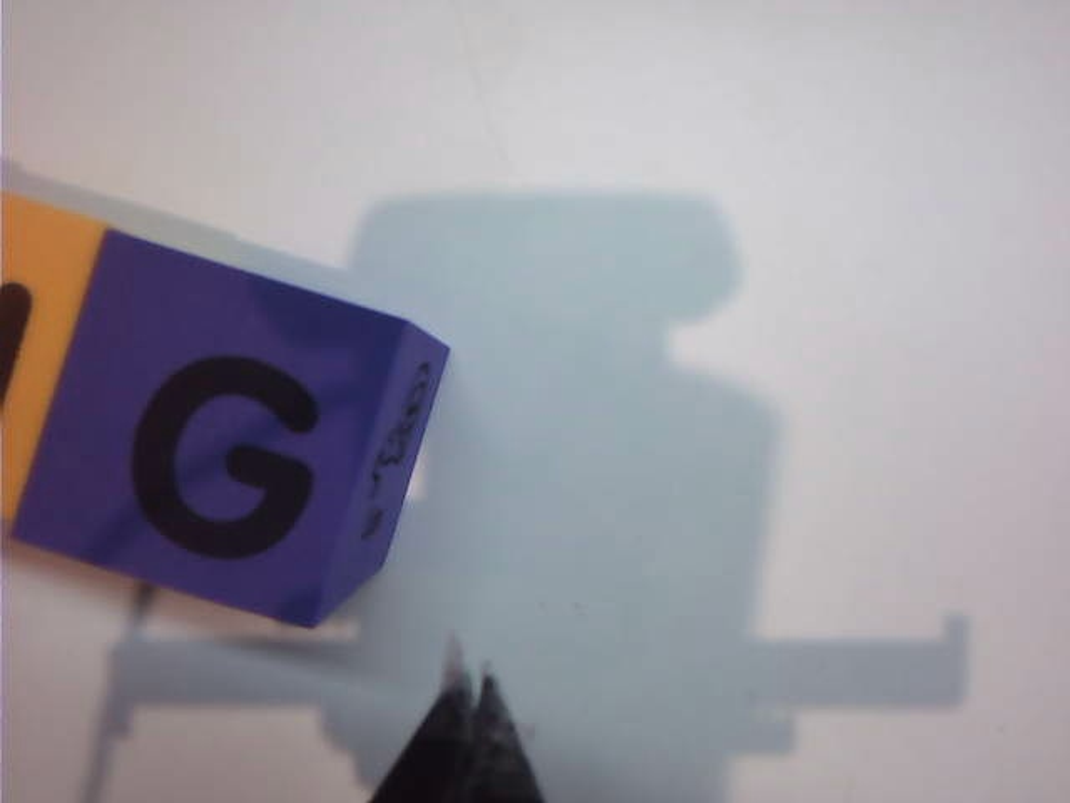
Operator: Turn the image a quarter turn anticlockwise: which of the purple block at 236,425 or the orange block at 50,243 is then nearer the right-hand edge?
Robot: the purple block
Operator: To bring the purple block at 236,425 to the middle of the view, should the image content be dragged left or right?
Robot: right
